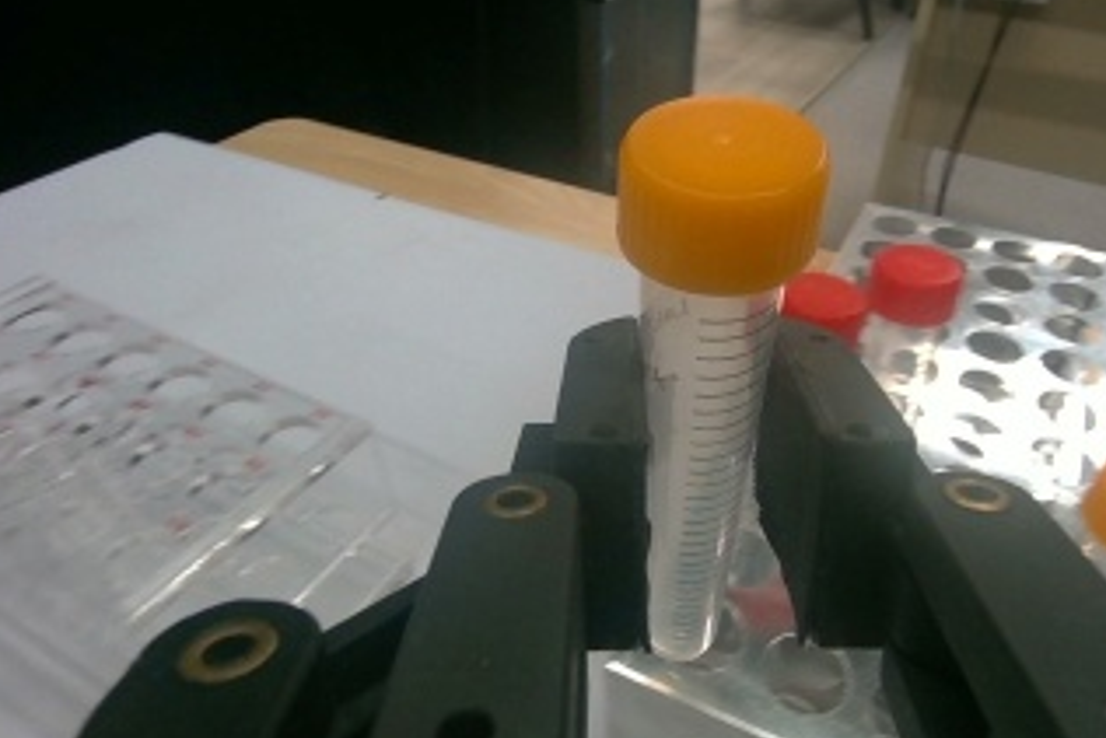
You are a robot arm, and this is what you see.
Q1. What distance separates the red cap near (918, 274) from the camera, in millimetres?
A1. 170

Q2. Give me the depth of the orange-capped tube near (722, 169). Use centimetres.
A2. 7

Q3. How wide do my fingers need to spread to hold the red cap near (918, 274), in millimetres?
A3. 20

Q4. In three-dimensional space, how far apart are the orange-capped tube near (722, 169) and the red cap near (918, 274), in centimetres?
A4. 12

